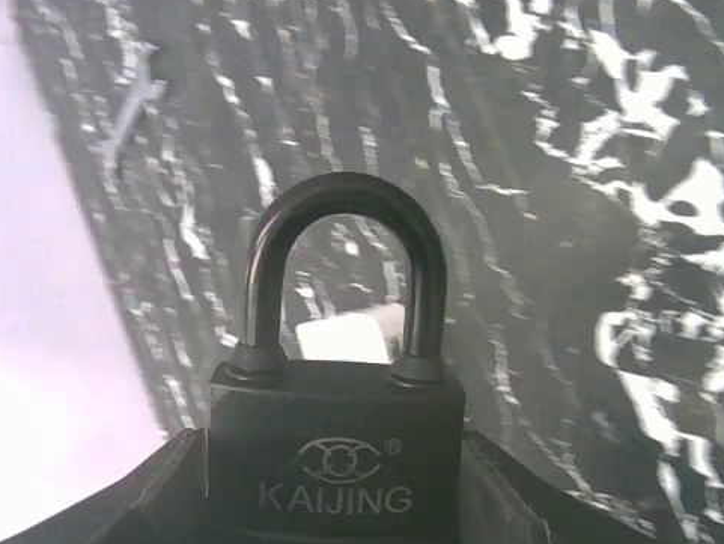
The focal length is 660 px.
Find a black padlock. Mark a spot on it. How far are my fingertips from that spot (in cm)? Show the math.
Where the fingertips would meet: at (309, 439), depth ≈ 14.9 cm
Black padlock: at (334, 493), depth ≈ 13.2 cm
Forward = object depth − fingertip depth = 13.2 − 14.9 = -1.7 cm
Right of the fingertips ≈ 0.6 cm
Down from the fingertips ≈ 0.9 cm
Total distance = √(forward² + right² + down²) = √((-1.7)² + 0.6² + 0.9²) = 2.0 cm
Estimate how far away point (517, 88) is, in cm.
22.7
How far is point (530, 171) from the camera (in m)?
0.233
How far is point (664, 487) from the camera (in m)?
0.226
